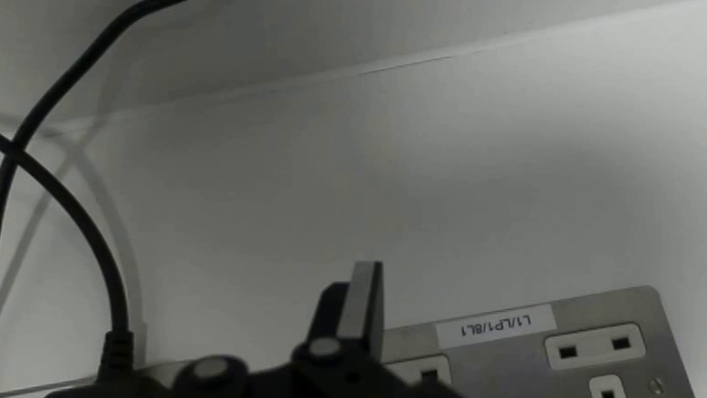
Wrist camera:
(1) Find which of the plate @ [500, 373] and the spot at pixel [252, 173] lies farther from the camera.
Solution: It's the spot at pixel [252, 173].
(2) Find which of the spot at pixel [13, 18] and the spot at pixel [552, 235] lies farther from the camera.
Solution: It's the spot at pixel [13, 18].
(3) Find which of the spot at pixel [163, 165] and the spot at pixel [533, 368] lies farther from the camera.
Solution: It's the spot at pixel [163, 165].
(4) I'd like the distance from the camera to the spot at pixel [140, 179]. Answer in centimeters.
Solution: About 36.0 cm.
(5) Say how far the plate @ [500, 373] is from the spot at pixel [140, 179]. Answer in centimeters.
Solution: My estimate is 22.4 cm.
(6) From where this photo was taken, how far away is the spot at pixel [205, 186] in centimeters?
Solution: Depth: 34.6 cm.
